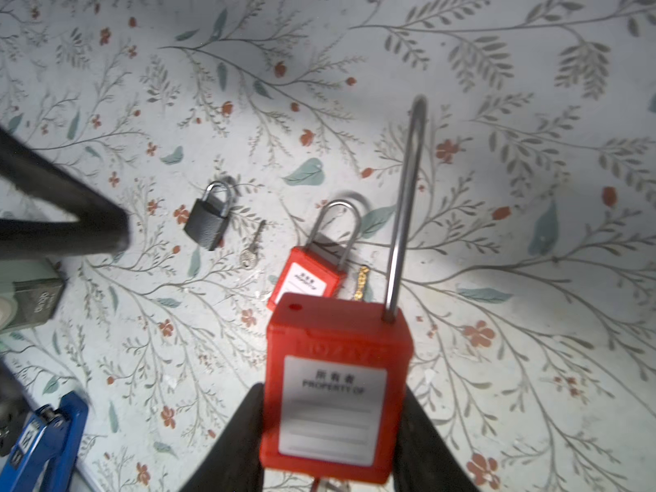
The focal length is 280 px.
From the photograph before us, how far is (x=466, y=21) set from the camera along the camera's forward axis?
0.543ft

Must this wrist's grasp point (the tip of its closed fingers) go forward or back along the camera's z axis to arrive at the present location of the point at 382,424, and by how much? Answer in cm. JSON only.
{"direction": "back", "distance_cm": 2.1}

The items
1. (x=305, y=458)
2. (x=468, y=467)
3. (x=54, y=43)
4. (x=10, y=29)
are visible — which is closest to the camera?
(x=305, y=458)

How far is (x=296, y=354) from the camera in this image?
72mm

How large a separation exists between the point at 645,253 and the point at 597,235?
2.1cm

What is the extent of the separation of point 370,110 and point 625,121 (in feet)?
0.45

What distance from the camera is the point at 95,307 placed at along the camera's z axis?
0.28 m

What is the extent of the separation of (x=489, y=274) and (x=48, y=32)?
1.620 feet

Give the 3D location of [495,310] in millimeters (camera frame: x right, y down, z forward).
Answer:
(99, 36, 163)

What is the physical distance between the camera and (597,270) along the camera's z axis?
0.480 ft

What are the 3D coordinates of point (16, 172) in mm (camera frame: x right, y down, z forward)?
(-92, -20, 81)

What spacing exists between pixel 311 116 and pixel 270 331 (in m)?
0.17

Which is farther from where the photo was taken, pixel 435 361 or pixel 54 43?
pixel 54 43

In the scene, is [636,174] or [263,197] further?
[263,197]

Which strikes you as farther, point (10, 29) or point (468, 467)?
point (10, 29)

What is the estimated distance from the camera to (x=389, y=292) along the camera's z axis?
0.251 feet

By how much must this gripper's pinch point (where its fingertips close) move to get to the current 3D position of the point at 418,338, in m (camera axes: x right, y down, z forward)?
(0.059, 0.007, 0.083)

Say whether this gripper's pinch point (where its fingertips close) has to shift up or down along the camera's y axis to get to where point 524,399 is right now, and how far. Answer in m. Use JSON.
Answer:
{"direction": "down", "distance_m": 0.034}

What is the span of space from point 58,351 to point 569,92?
491mm

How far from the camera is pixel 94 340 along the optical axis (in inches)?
11.15

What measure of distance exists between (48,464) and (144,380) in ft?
0.45

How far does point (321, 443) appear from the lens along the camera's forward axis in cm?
7.8

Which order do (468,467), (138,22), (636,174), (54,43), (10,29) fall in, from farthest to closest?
(10,29)
(54,43)
(138,22)
(468,467)
(636,174)

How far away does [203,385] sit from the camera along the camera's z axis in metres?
0.24

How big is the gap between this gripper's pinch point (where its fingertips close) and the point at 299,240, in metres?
0.12

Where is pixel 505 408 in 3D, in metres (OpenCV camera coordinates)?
(0.104, 0.089, 0.162)

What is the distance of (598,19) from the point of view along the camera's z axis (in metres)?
0.14
